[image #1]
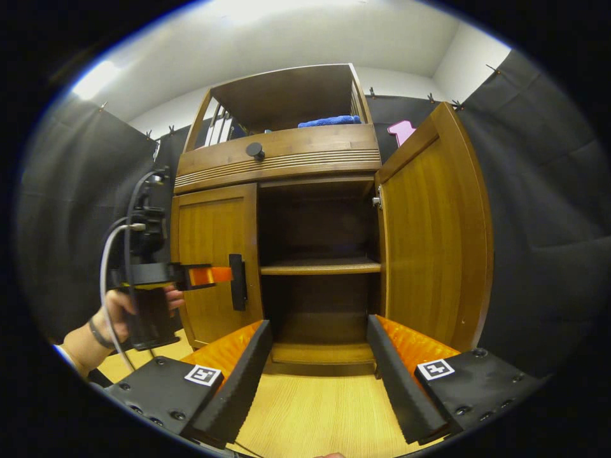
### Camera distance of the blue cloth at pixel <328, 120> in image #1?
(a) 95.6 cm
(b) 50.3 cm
(b) 50.3 cm

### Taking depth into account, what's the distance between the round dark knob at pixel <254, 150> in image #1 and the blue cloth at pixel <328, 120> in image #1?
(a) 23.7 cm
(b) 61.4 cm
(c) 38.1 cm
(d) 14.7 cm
(a) 23.7 cm

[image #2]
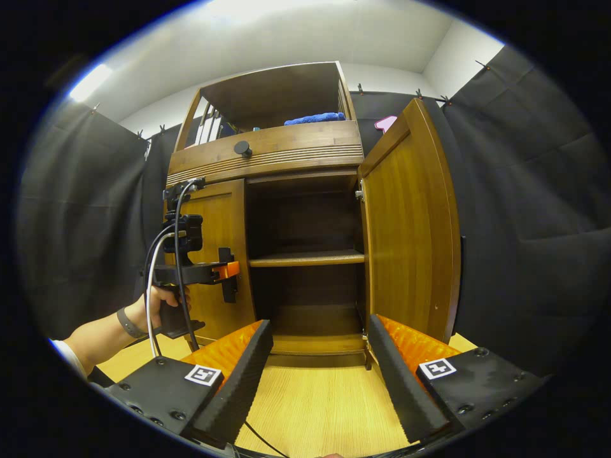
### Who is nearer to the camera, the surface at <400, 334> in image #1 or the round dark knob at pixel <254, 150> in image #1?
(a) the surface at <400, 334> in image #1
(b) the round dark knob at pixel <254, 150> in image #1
(a) the surface at <400, 334> in image #1

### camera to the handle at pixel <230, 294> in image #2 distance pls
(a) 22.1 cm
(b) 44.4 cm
(b) 44.4 cm

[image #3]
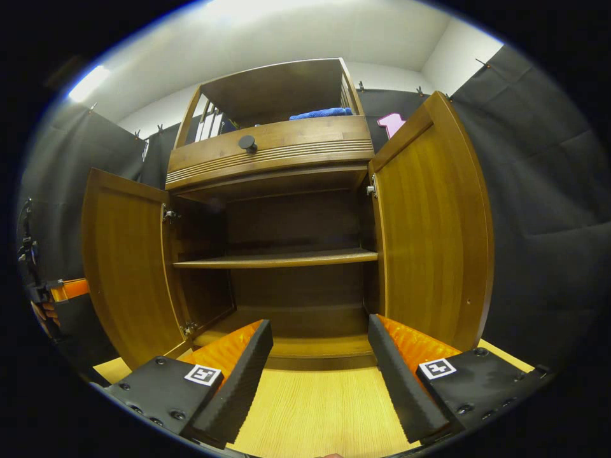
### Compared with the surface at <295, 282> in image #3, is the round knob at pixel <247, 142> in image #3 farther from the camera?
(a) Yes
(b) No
(b) No

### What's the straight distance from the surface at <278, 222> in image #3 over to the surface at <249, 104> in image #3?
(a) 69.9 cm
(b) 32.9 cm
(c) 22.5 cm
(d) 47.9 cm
(a) 69.9 cm

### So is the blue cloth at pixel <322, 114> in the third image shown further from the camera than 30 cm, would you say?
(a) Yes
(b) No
(a) Yes

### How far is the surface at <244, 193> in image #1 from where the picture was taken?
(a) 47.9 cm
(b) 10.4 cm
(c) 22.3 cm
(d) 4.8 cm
(a) 47.9 cm

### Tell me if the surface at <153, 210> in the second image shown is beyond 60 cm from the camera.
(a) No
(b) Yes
(b) Yes

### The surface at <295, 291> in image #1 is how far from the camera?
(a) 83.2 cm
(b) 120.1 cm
(a) 83.2 cm

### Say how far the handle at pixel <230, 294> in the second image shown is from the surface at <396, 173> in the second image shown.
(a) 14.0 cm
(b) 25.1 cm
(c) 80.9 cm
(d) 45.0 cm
(d) 45.0 cm

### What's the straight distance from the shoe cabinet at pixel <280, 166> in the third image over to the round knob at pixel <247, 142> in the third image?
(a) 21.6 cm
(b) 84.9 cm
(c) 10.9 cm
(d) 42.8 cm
(c) 10.9 cm

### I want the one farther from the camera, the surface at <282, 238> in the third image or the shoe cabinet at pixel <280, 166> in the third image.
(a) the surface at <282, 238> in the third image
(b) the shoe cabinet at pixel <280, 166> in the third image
(a) the surface at <282, 238> in the third image

